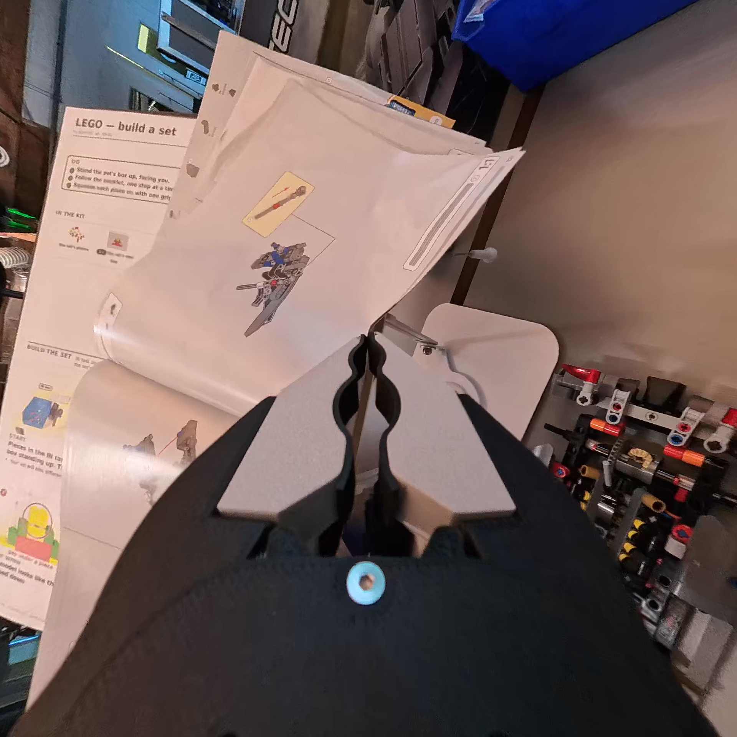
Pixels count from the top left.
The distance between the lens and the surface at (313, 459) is 7.4 centimetres.
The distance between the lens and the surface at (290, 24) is 24.5 centimetres.
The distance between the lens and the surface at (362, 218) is 19.3 centimetres.
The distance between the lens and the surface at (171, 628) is 4.4 centimetres.
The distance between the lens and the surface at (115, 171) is 25.3 centimetres.
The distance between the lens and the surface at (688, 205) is 21.4 centimetres.
